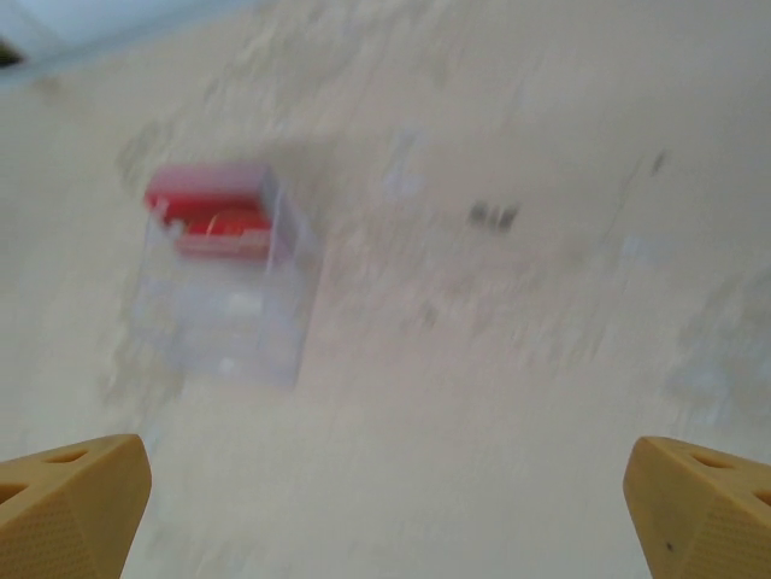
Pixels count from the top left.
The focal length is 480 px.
L/R of the credit cards w.r.t. gripper - Left
fingertips to the credit cards along approach axis - 0.208 m
the case side relative to gripper (left/right) - Left
